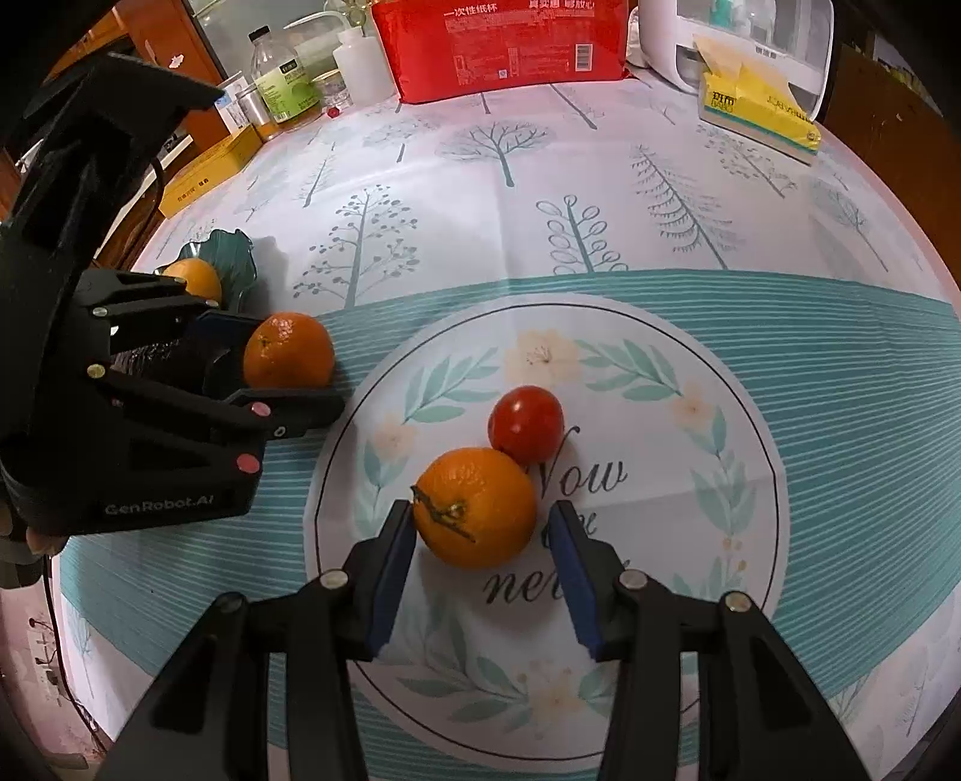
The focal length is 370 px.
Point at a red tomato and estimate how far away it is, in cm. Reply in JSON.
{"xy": [527, 423], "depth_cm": 11.9}
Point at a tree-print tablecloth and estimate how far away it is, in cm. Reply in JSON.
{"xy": [511, 179], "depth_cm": 20.8}
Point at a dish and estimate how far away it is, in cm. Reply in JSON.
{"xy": [231, 249], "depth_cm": 20.6}
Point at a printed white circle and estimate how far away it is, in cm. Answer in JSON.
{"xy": [660, 480], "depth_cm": 12.5}
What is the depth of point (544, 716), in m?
0.097
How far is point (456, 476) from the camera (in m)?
0.107
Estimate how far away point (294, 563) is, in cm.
13.3
